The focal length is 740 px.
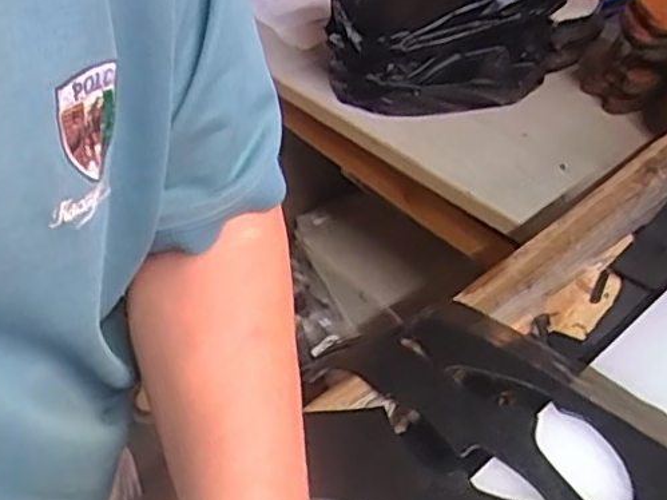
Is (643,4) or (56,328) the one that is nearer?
(56,328)

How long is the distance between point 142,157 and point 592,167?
3.073 ft

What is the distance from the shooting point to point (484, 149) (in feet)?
3.611

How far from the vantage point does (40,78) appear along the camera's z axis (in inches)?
8.75

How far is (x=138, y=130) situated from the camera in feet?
0.960

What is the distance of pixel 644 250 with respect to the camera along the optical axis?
2.115ft

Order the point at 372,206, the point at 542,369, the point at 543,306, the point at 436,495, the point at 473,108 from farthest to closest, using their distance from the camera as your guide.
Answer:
the point at 372,206 → the point at 473,108 → the point at 543,306 → the point at 542,369 → the point at 436,495

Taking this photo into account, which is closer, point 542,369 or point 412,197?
point 542,369

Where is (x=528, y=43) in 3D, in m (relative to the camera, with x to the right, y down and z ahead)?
(0.305, -0.323, 1.163)

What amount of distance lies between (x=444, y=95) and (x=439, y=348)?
2.261ft

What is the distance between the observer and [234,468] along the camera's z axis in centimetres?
29.5

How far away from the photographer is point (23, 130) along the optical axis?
220 mm

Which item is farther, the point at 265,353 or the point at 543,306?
the point at 543,306

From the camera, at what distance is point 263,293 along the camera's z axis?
35.1cm

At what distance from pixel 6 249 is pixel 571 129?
1.096 meters

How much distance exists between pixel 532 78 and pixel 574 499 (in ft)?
2.981

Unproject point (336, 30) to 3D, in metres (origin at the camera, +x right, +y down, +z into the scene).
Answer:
(0.004, -0.308, 1.035)

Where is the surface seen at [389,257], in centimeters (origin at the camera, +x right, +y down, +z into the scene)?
(10.9, 1.4, 145.3)

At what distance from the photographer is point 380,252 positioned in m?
1.463

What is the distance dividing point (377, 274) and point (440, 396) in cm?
103.0

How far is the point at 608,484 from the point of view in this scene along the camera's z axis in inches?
15.31

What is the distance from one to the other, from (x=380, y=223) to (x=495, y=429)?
43.20 inches

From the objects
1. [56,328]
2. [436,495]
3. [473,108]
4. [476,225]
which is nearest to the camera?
[56,328]
